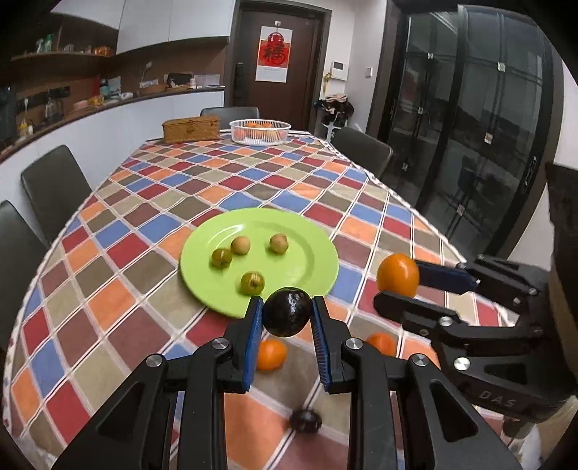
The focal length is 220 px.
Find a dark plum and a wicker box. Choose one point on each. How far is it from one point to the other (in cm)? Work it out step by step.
Dark plum: pixel (288, 309), depth ≈ 10.7 cm
Wicker box: pixel (189, 129), depth ≈ 78.3 cm
Difference in the image plane ≈ 66.4 cm
Depth difference = 78.3 − 10.7 = 67.6 cm
Total distance = √(difference in the image plane² + depth difference²) = √(66.4² + 67.6²) = 94.8 cm
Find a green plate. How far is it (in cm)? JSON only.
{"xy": [307, 266], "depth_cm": 31.1}
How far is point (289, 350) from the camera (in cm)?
21.9
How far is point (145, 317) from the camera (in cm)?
22.0
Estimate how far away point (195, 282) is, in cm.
25.2
